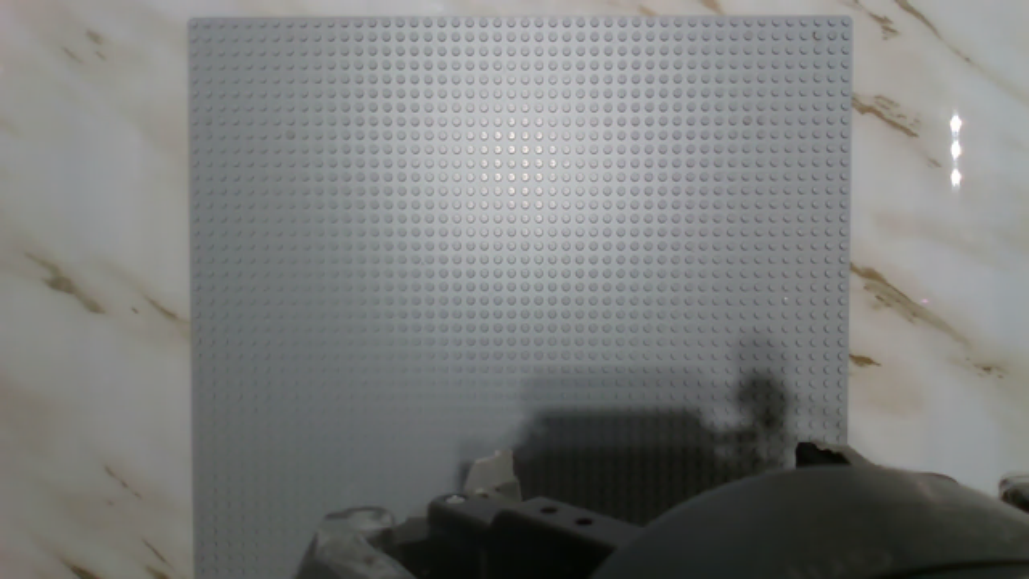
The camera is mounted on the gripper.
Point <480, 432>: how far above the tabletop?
0.000 m
